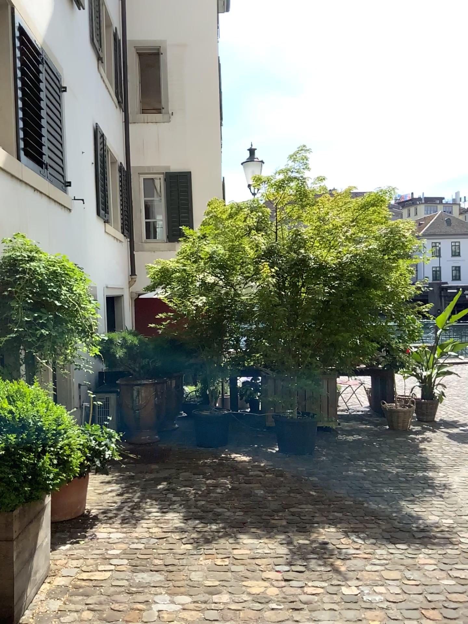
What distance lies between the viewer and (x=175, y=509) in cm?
398

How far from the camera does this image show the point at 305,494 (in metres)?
4.34

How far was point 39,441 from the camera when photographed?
2553 millimetres

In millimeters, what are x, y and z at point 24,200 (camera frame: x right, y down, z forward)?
(-1919, -1005, 4730)

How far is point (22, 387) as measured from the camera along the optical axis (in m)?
2.70

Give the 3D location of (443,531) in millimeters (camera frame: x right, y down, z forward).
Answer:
(1455, 1542, 3619)

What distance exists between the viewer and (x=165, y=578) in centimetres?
292

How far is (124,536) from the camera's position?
3475mm

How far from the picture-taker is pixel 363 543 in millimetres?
3383

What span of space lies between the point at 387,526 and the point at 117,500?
2.11 m

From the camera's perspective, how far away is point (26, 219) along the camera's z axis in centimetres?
475

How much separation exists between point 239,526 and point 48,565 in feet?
4.21

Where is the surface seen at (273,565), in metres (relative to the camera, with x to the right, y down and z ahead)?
(0.22, 1.51, 3.07)

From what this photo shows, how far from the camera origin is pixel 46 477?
8.43 ft
